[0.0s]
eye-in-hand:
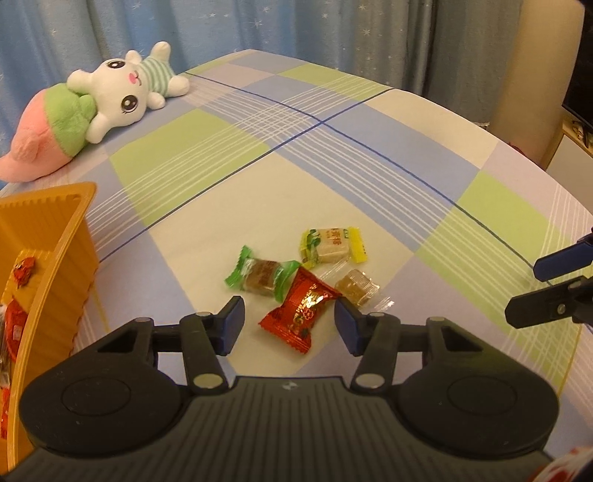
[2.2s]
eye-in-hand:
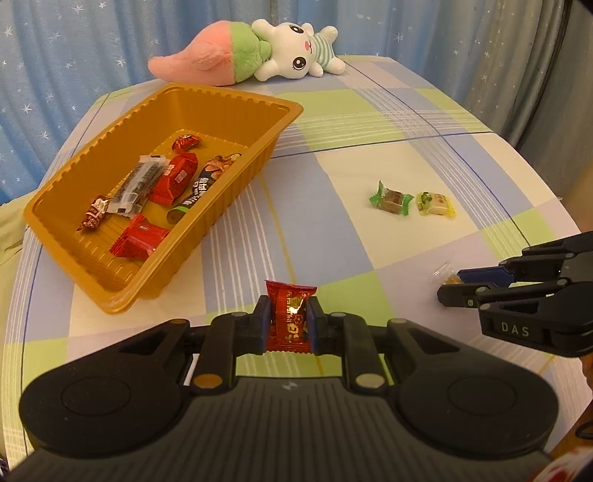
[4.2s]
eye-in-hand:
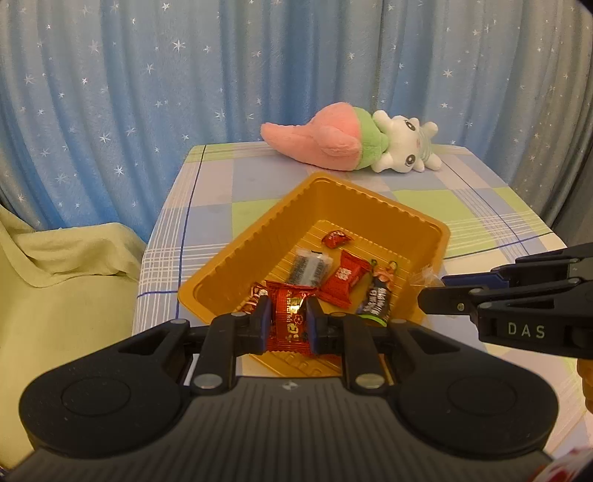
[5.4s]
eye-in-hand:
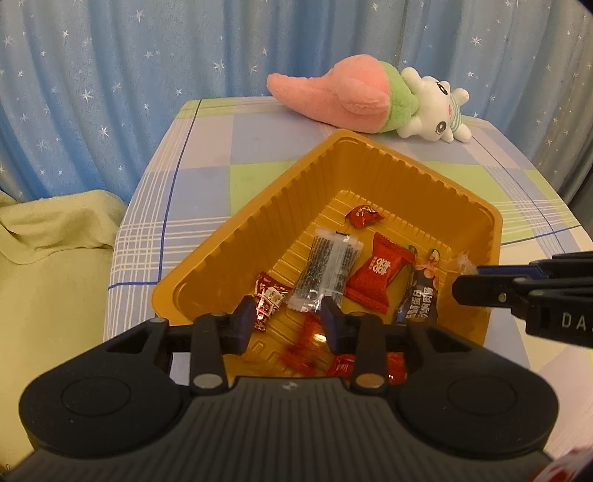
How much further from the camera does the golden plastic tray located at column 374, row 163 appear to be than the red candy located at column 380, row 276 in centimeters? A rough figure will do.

Around 7 centimetres, I think.

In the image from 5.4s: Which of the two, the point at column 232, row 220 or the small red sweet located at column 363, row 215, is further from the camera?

That's the small red sweet located at column 363, row 215.

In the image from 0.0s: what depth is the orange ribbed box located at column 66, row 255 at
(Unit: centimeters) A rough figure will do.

The depth is 14 centimetres.

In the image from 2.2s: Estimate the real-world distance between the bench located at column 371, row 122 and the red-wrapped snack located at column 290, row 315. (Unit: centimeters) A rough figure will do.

I'd say 34 centimetres.

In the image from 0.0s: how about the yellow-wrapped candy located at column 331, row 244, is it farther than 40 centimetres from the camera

no

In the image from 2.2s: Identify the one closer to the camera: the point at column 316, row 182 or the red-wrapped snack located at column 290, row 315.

The red-wrapped snack located at column 290, row 315, it seems.

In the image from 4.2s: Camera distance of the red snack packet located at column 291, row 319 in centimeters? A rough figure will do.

It's roughly 14 centimetres from the lens.

